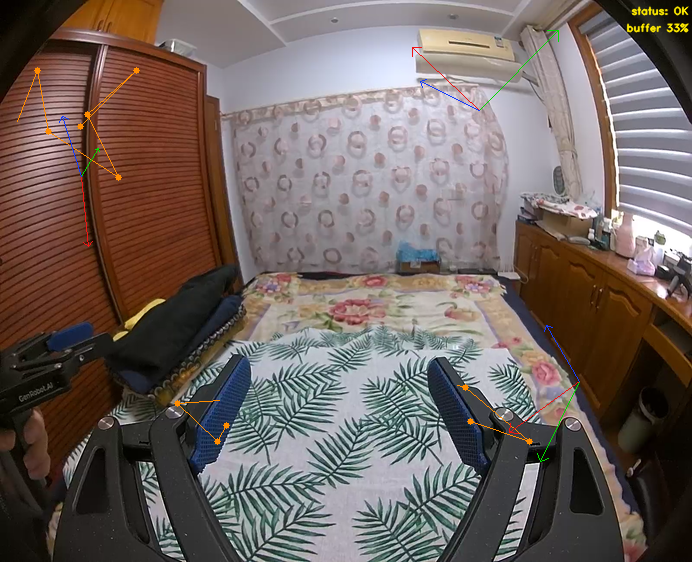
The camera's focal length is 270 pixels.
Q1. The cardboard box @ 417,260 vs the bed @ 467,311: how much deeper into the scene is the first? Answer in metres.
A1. ~0.84 m.

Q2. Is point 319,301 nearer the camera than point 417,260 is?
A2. Yes.

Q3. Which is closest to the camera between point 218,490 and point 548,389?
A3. Point 218,490.

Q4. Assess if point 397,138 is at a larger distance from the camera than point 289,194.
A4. No.

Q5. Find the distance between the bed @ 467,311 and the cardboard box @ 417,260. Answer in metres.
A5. ~0.90 m.

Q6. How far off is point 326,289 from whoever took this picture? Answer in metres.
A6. ~1.43 m.

